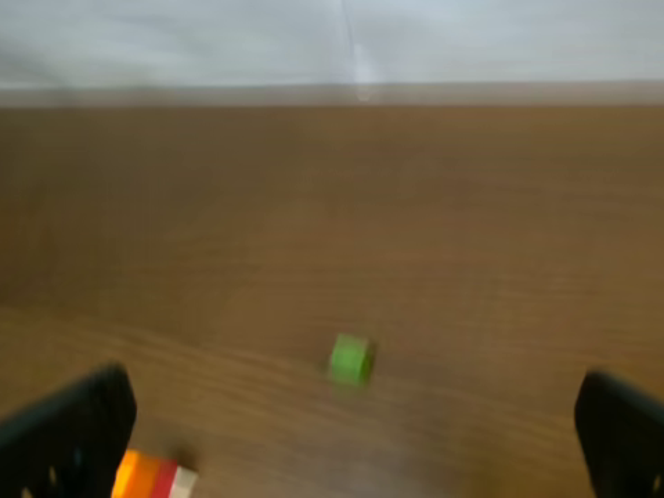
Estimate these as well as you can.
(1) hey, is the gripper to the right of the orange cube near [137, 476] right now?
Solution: yes
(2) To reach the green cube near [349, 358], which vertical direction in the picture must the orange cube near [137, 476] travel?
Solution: up
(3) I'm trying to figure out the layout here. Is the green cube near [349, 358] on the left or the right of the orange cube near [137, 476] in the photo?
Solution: right
